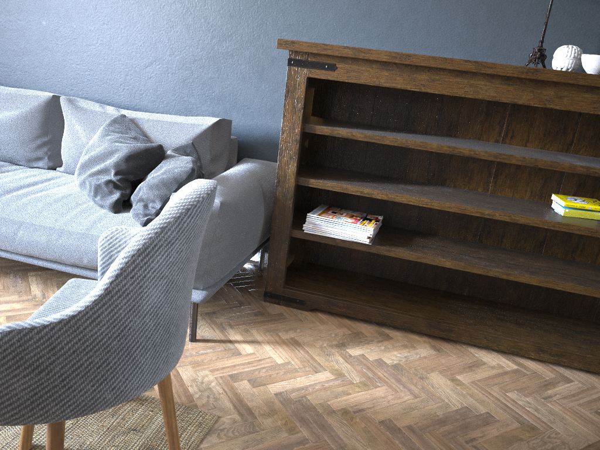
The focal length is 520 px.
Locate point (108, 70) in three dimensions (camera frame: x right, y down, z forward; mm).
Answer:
(-1031, -877, 2799)

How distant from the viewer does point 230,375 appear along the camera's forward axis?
1.87 m

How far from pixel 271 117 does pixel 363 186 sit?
2.24 ft

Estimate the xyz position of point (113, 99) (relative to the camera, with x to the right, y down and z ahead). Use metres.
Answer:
(-1.02, -0.73, 2.84)

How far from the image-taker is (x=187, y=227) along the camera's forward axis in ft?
3.59

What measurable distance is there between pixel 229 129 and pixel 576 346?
71.9 inches

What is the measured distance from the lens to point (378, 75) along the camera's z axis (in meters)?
2.04

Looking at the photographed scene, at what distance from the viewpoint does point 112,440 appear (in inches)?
59.0

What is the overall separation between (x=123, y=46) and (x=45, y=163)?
2.41 ft

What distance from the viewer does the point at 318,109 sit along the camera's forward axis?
2.52 metres

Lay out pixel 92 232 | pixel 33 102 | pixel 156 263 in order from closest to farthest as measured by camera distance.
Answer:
pixel 156 263 → pixel 92 232 → pixel 33 102

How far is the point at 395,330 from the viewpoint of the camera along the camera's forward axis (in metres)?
2.34

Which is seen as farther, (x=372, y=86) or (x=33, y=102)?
(x=33, y=102)

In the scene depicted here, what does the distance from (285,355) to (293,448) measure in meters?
0.51

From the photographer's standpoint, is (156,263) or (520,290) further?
(520,290)

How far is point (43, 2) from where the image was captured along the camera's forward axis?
279 centimetres

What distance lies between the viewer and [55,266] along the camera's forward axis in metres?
2.07

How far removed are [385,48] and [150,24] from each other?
1.21m

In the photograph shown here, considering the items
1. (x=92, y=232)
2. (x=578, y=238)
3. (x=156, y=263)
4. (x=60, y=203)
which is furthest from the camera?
(x=578, y=238)

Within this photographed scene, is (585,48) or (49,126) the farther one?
(49,126)

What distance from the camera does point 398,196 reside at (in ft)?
7.16

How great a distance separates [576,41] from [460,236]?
3.17ft

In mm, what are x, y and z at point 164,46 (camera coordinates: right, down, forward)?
(-700, -963, 2680)
